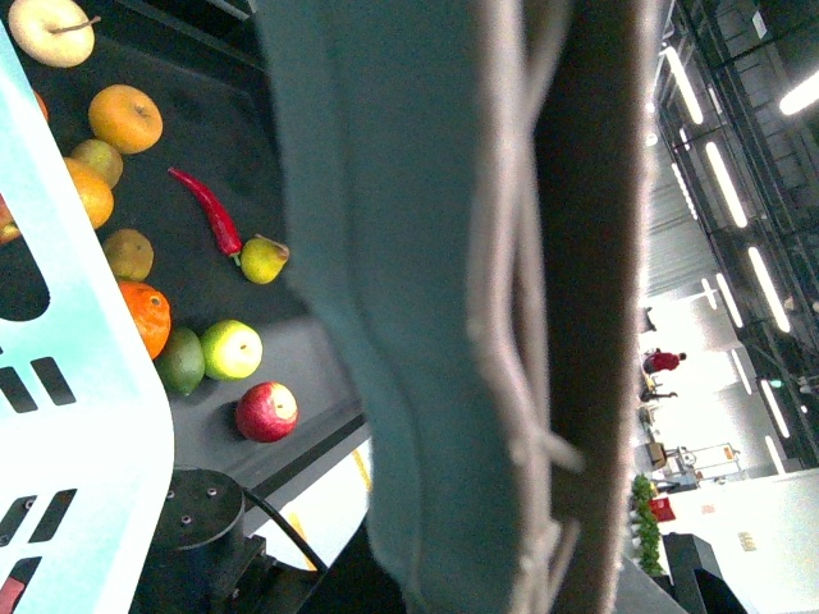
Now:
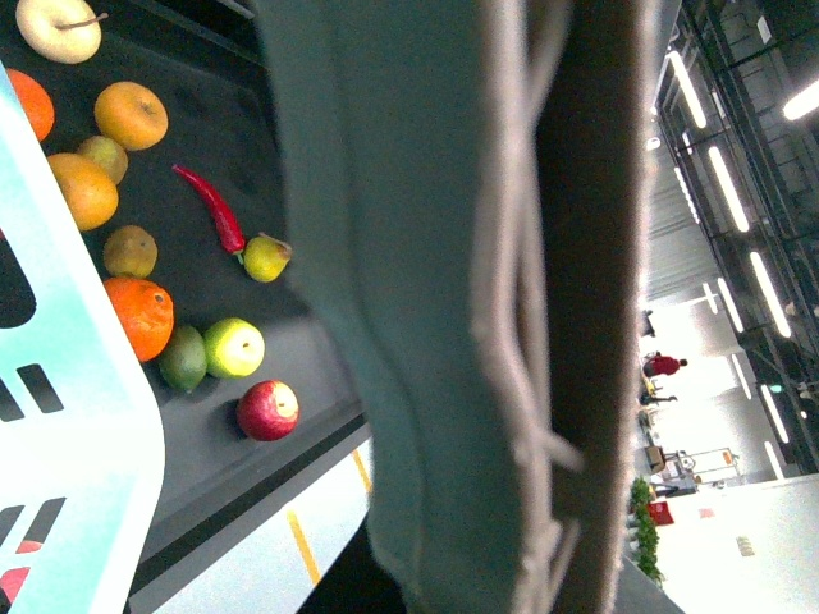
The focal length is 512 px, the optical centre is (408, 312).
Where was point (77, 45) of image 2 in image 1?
[70, 49]
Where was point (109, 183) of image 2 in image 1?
[104, 186]
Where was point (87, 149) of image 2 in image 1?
[82, 152]
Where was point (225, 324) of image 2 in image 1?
[223, 326]
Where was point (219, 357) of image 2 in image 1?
[217, 359]
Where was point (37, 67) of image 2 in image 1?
[30, 70]
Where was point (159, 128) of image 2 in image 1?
[153, 131]
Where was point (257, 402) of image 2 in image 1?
[256, 404]
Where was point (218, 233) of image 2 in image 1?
[214, 235]
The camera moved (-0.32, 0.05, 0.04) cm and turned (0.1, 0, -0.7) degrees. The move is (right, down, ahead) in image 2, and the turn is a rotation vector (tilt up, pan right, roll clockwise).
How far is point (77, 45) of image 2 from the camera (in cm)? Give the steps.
In image 1: (70, 49)
Lens distortion: small
Without the rotation = (70, 49) rotated by (-0.1, 0, 0.7) degrees = (74, 46)
Parallax in x = 74 - 77 = -3 px, too small to triangulate
Depth ~ 59.6 cm
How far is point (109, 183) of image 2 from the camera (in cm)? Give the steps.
In image 1: (104, 186)
Lens distortion: small
Without the rotation = (104, 186) rotated by (-0.1, 0, 0.7) degrees = (106, 183)
Parallax in x = 106 - 109 = -3 px, too small to triangulate
Depth ~ 54.3 cm
